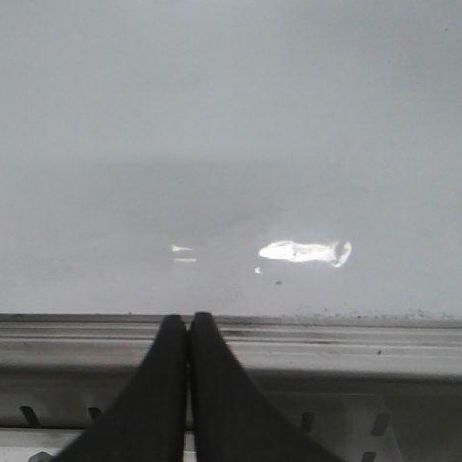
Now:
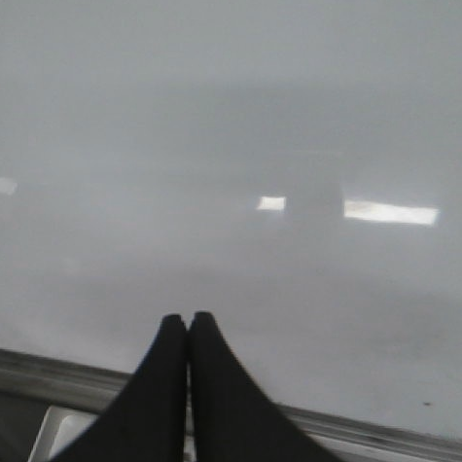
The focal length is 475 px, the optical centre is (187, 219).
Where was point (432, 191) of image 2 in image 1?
[252, 62]
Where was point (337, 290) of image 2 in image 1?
[175, 176]
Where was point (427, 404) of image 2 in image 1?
[278, 282]
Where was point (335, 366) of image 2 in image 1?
[182, 259]
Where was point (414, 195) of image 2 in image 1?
[237, 68]
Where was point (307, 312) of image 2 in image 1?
[149, 205]
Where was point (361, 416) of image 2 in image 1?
[215, 310]
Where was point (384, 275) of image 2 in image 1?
[219, 154]
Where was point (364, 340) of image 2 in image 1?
[208, 226]
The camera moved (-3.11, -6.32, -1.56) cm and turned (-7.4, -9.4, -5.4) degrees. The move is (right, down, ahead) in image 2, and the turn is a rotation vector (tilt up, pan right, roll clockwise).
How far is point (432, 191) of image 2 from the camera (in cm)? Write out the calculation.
Match in image 1: (252, 62)
Lens distortion: small
Corrected for the turn = (252, 62) rotated by (7.4, 9.4, 5.4) degrees = (359, -6)
Disparity in y = -6 − 191 = -197 px
Pixels from centre = -6 − 219 = -225 px
Depth = (focal length × move down − pixels from centre × move ahead) ÷ disparity = (475 × (-6.32) − (-225) × (-1.56)) ÷ (-197) = (-3002 − 351) ÷ (-197) = -3353 ÷ (-197) = 17.0 cm
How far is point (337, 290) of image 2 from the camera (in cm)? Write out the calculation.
Match in image 1: (175, 176)
Lens distortion: small
Corrected for the turn = (175, 176) rotated by (7.4, 9.4, 5.4) degrees = (261, 115)
Disparity in y = 115 − 290 = -175 px
Pixels from centre = 115 − 219 = -104 px
Depth = (focal length × move down − pixels from centre × move ahead) ÷ disparity = (475 × (-6.32) − (-104) × (-1.56)) ÷ (-175) = (-3002 − 162.24) ÷ (-175) = -3164.24 ÷ (-175) = 18.1 cm
